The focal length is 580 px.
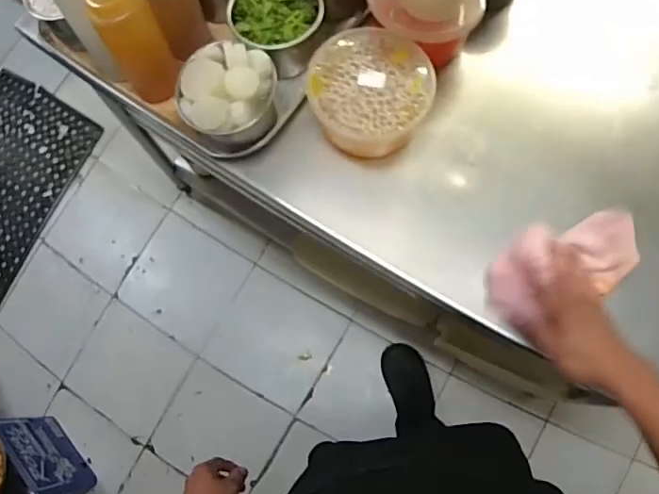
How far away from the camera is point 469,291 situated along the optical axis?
669 mm

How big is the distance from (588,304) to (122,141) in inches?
53.46

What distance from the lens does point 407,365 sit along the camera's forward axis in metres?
1.418

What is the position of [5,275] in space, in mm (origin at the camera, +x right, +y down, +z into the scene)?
(-921, 110, 1459)

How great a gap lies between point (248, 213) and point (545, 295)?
101.7 centimetres

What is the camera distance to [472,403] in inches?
52.87

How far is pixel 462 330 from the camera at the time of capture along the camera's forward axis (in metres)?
1.141

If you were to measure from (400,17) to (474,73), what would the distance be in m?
0.151

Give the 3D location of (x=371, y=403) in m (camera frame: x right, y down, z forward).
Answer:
(0.096, 0.388, 1.390)

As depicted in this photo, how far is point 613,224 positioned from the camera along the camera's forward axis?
2.120 ft

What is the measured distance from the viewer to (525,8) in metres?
0.756

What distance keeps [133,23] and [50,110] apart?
1.194 m

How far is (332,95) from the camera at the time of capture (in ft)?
2.078

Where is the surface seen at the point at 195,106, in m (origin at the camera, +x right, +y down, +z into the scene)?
(-0.153, -0.154, 0.625)

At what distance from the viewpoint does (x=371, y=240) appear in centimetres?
69.7

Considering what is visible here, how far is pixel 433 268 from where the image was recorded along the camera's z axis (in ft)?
2.228
